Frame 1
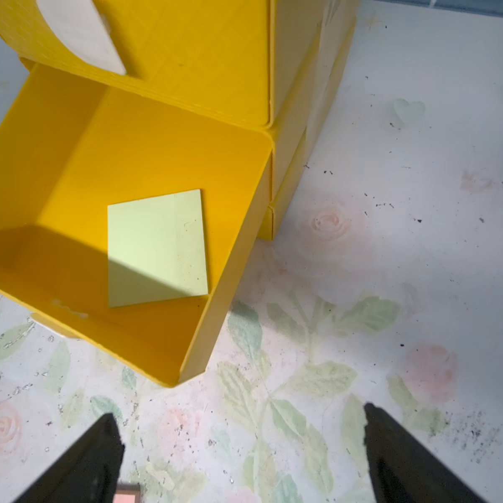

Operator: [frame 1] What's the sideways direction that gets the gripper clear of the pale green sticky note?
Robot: right
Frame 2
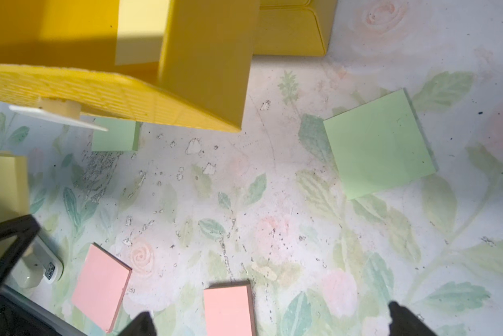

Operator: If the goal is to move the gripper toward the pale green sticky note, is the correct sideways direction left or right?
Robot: right
